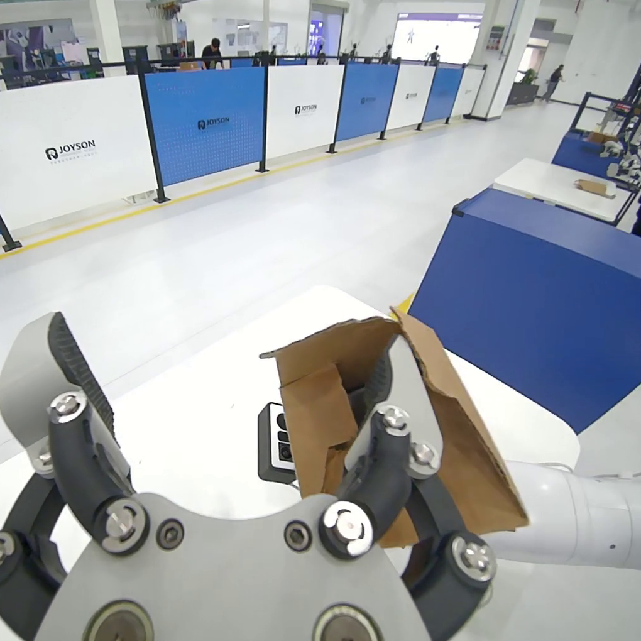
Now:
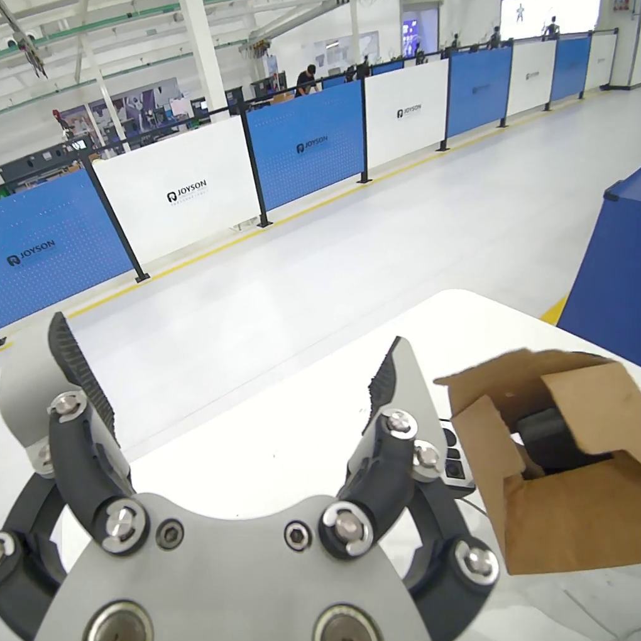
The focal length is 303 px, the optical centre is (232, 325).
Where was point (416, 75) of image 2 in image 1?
[315, 75]
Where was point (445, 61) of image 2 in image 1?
[342, 67]
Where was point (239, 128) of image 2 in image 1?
[136, 89]
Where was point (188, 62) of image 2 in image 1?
[85, 5]
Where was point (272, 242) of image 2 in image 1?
[167, 220]
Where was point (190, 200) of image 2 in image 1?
[75, 161]
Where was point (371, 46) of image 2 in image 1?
[279, 37]
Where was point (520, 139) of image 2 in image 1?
[394, 152]
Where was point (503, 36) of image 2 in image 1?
[393, 55]
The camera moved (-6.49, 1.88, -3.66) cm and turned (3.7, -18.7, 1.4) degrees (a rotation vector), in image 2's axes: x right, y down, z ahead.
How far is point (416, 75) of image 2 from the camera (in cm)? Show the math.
Match in image 1: (315, 75)
Lens distortion: too large to triangulate
Depth by eye ≈ 315.1 cm
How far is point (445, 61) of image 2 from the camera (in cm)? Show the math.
Match in image 1: (342, 67)
Lens distortion: too large to triangulate
Depth by eye ≈ 319.3 cm
